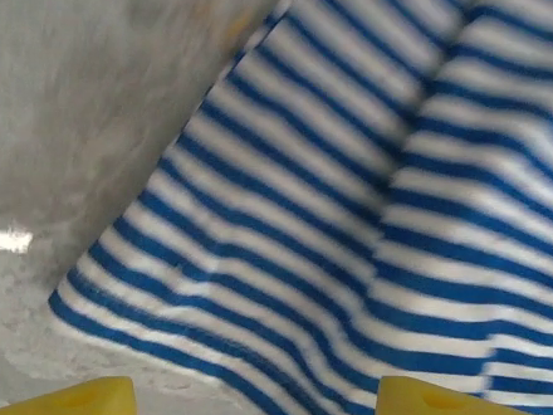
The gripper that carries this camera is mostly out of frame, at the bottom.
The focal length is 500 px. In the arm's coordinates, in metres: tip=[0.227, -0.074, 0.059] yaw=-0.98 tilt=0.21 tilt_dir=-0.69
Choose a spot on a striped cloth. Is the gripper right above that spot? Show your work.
Striped cloth: pixel (402, 186)
Going straight down, the gripper lands at: (219, 277)
Error right in the image ≈ 0.051 m
Error up in the image ≈ 0.024 m
Image right, in the arm's axes = (cos(yaw), sin(yaw)) = (cos(-0.98), sin(-0.98)) = (0.557, -0.830)
Image up, in the arm's axes = (-sin(yaw), cos(yaw)) = (0.830, 0.557)
Move = error right × image right + error up × image up = 0.051 × (0.557, -0.830) + 0.024 × (0.830, 0.557) = (0.048, -0.029) m
New position = tip + move = (0.227, -0.074) + (0.048, -0.029) = (0.275, -0.103) m
Distance to move = √(0.048² + (-0.029)²) = 0.056 m
Lined up (within 0.02 m)? 0.056 ≥ 0.02, so no
